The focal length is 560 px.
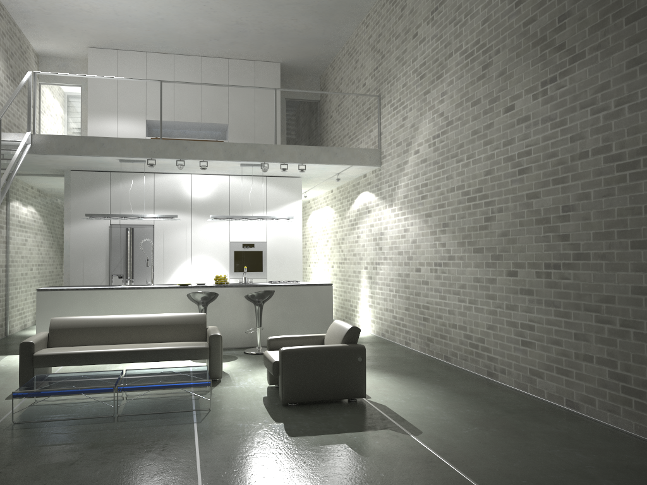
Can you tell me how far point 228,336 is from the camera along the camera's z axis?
8.67 m

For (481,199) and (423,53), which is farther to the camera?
(423,53)

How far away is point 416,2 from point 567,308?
5.36 m

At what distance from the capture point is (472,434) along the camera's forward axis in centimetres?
437

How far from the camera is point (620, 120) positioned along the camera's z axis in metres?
4.44

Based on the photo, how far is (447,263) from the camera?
7337 millimetres

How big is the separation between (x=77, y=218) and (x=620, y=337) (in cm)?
878

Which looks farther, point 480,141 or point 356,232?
point 356,232

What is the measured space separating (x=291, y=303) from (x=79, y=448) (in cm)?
502

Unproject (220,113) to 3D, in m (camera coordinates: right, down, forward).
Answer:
(-2.34, -2.94, 12.75)

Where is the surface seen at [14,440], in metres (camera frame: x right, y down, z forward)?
(-2.36, 1.52, 4.29)

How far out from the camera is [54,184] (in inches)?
413

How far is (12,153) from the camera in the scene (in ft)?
26.7

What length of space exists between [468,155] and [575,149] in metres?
1.93

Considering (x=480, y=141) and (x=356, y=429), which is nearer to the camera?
(x=356, y=429)

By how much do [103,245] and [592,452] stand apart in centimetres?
857

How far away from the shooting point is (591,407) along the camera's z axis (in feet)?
15.6

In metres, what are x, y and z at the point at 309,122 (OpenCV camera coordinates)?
(-0.34, -3.04, 14.15)

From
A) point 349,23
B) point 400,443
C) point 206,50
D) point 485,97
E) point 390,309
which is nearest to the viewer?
point 400,443

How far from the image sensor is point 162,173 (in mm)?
10440

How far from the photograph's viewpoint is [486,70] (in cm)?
641

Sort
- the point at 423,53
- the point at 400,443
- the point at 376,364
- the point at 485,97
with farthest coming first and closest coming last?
the point at 423,53 > the point at 376,364 > the point at 485,97 > the point at 400,443

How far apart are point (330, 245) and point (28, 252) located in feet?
20.6
